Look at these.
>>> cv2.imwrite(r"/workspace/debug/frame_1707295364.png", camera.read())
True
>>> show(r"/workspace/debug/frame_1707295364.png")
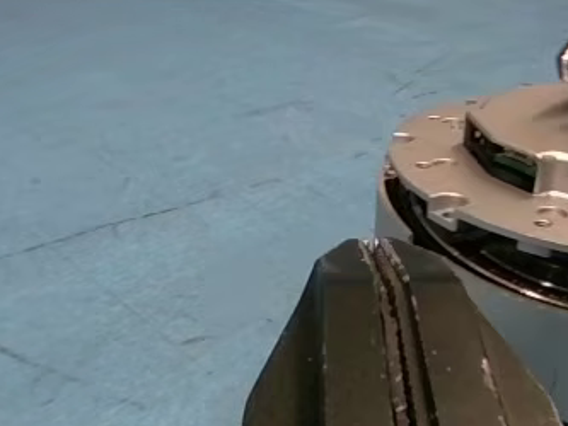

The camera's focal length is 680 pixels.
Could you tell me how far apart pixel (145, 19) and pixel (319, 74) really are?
I'd say 5.4 inches.
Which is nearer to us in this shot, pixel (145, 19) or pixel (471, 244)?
Pixel (471, 244) is closer.
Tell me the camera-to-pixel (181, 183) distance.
Its depth is about 8.6 inches.
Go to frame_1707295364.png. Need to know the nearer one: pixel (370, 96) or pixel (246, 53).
Pixel (370, 96) is the nearer one.
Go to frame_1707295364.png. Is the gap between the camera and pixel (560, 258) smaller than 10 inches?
Yes.
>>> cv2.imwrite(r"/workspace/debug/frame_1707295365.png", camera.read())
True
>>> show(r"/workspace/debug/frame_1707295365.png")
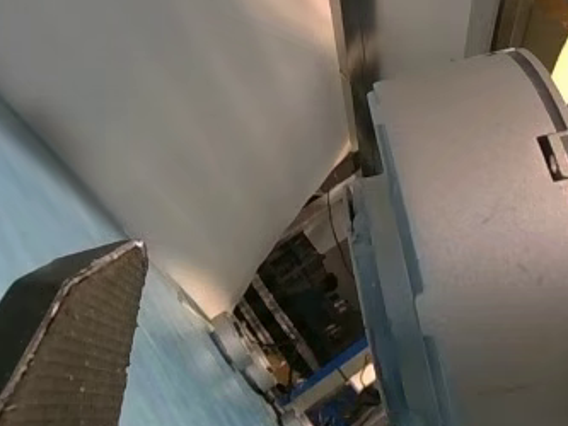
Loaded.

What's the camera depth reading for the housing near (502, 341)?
3.4 inches or so.
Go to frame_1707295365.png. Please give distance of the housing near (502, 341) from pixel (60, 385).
roughly 2.1 inches
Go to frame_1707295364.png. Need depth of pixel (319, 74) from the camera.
Roughly 12.3 inches.
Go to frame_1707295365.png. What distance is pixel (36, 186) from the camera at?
It's 24.5 inches away.
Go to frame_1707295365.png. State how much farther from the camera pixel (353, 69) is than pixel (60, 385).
by 30.5 inches
